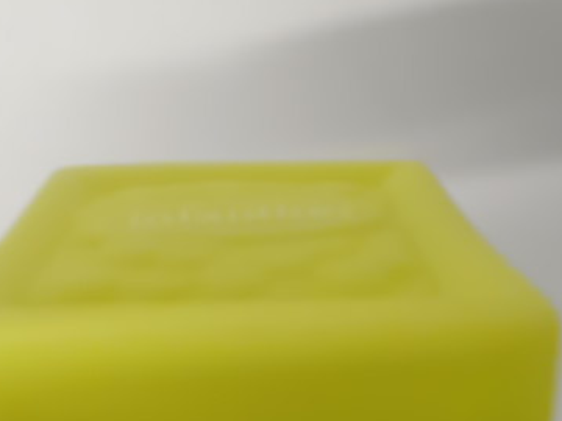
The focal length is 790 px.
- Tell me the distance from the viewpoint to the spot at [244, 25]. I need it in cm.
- 26.2 centimetres
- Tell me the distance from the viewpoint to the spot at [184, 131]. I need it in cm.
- 27.2 centimetres
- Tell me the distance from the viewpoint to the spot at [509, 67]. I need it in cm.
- 26.7 centimetres
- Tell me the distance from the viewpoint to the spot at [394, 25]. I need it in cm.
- 26.3 centimetres
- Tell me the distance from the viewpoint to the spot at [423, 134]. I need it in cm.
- 27.3 centimetres
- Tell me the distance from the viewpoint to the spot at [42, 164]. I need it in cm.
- 27.5 centimetres
